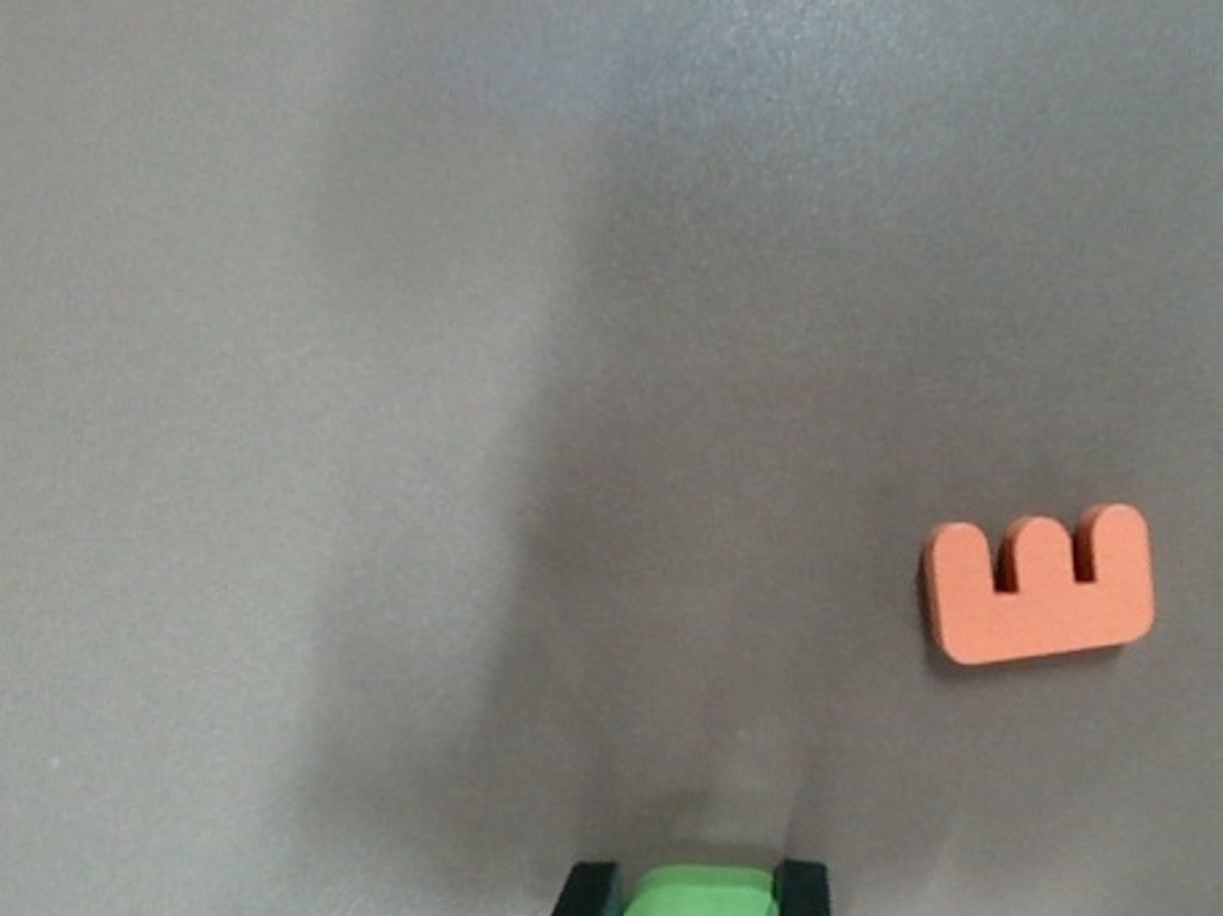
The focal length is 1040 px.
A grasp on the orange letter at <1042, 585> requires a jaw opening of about 0.020 m.
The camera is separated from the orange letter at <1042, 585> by 0.151 m.
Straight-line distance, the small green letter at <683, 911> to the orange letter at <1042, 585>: 0.071 m.
